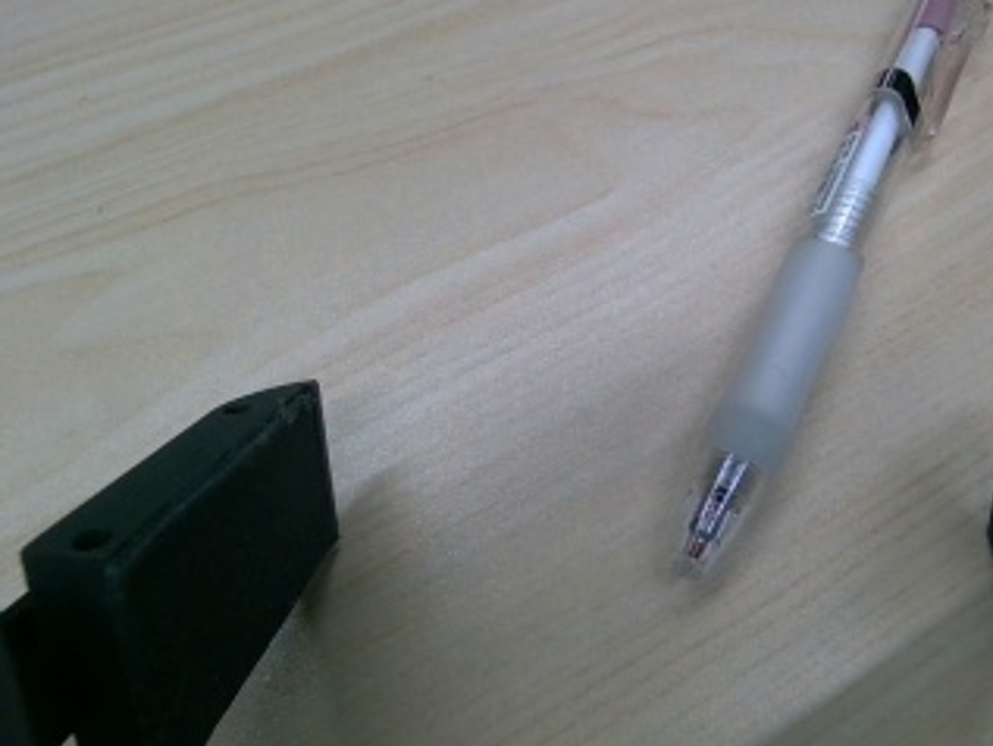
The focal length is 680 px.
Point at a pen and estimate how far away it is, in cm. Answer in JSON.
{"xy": [756, 418], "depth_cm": 9.4}
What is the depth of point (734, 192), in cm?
12.4
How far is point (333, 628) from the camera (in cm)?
9.2
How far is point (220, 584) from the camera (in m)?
0.07
